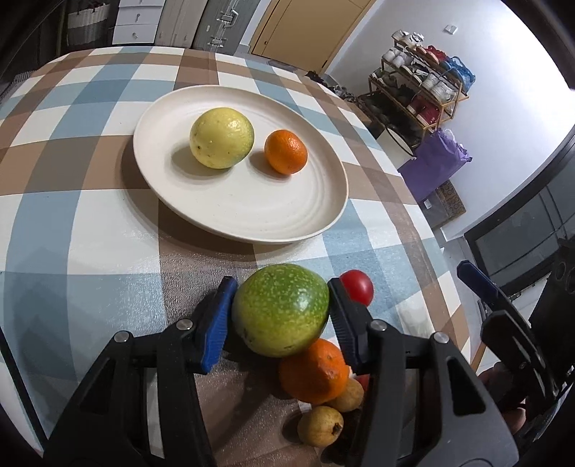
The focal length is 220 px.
1. How far does point x=240, y=388 sit from the green speckled fruit at x=280, y=309?
8.4 centimetres
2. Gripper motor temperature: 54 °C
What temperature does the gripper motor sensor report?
54 °C
3. What is the Euclidean distance between point x=302, y=363 and point x=446, y=238?
204.3 centimetres
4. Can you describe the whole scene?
A robot gripper with black and blue fingers is over a table covered in a checkered cloth, with a green fruit between its fingertips. Other fruits lie nearby, and a white plate holds two more. In the background there is a rack of shoes against a pale wall.
5. How far is the yellow-green fruit at x=221, y=137 away from the cream plate at x=287, y=219?
10.1 centimetres
6. Using depth, how far is the mandarin at x=285, y=152 from point x=195, y=343?
20.0 centimetres
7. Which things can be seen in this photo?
A white plate, several green, orange and red fruits, a checkered tablecloth, a black and blue gripper, and a rack of shoes.
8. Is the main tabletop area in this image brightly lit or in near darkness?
Brightly lit
